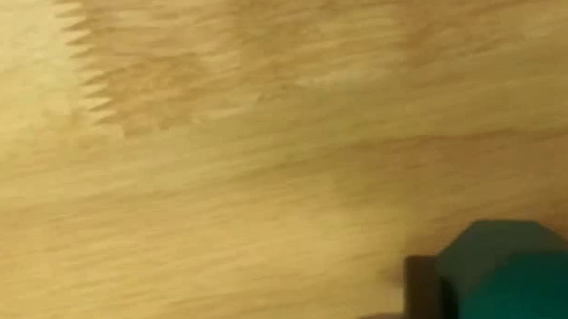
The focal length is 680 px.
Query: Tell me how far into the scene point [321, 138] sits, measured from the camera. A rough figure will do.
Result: The camera is 17 cm from point [321, 138].
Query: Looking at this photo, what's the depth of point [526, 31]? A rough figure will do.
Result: Looks like 17 cm.
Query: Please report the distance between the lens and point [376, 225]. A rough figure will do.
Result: I'd estimate 17 cm.
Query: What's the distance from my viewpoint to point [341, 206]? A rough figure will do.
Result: Roughly 17 cm from the viewpoint.
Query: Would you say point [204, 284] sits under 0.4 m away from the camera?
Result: Yep.
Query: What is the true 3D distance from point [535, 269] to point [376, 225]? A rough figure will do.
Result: ~5 cm
